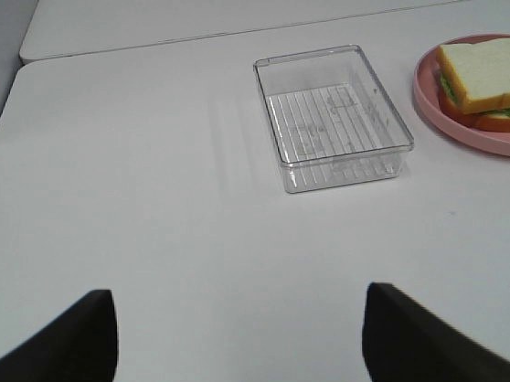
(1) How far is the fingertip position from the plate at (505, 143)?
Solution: Approximately 449 mm
